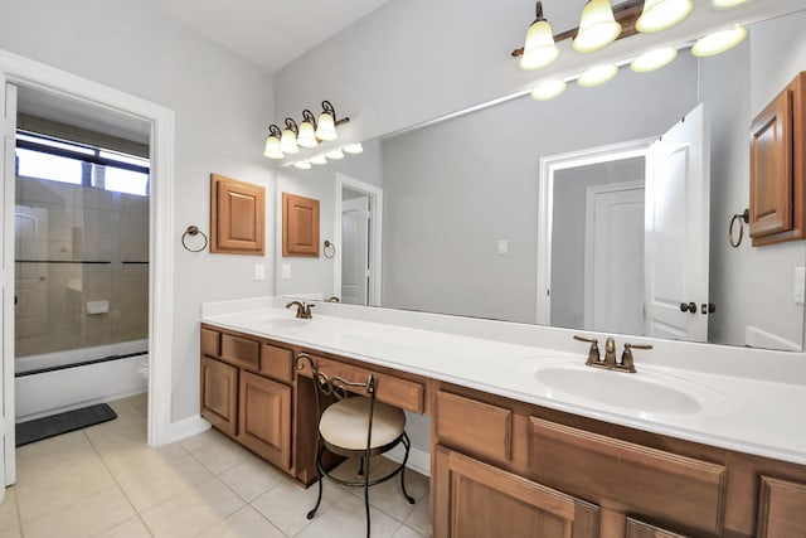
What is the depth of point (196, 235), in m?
2.027
